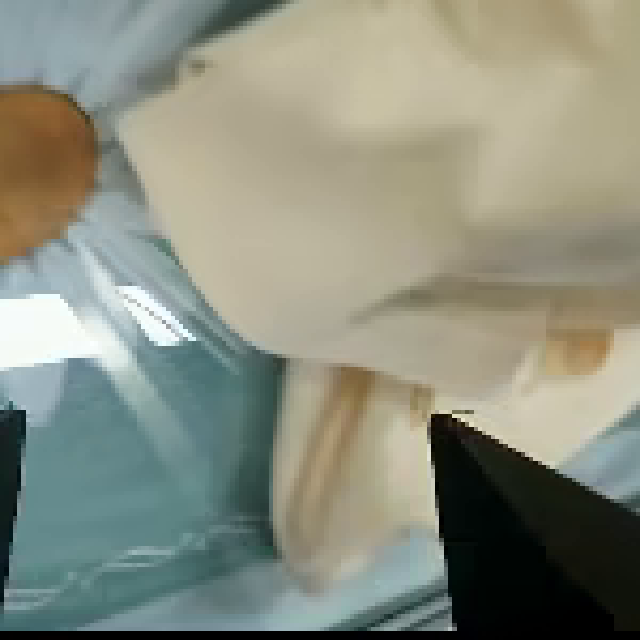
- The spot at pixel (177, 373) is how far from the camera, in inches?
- 9.8in
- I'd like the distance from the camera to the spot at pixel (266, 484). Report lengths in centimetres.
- 29.6cm
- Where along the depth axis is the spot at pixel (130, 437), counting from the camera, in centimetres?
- 24.9cm
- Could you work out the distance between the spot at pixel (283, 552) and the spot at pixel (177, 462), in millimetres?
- 58mm
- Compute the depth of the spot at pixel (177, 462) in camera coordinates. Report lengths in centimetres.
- 26.5cm
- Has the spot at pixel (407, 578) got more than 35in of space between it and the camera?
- No
